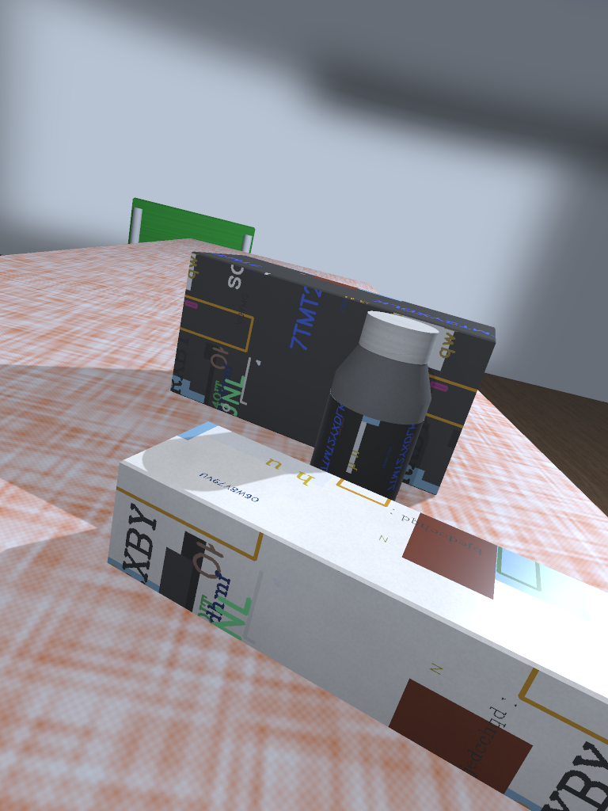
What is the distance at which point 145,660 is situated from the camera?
12.8cm

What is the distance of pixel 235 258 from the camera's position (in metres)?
0.295

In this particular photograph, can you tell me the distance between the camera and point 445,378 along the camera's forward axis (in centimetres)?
24.1

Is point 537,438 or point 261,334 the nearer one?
point 261,334

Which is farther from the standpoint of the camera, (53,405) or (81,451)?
(53,405)

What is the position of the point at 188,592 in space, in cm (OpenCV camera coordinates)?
(-3.5, 5.6, 14.4)

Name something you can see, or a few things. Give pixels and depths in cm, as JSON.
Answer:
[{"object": "box", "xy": [295, 346], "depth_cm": 26.6}]

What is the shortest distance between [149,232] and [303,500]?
5.645 feet

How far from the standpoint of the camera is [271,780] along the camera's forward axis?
109mm

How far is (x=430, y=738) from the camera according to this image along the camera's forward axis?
0.122 metres

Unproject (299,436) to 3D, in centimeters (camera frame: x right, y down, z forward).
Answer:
(-0.3, 1.8, 27.9)

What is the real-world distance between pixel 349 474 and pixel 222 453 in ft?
0.197

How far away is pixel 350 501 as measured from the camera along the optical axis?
0.501ft

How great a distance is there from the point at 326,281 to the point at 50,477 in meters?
0.190

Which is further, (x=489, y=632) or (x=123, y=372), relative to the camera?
(x=123, y=372)

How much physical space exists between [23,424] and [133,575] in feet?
0.378

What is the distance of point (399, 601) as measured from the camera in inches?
4.58

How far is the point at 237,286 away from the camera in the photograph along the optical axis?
0.884ft
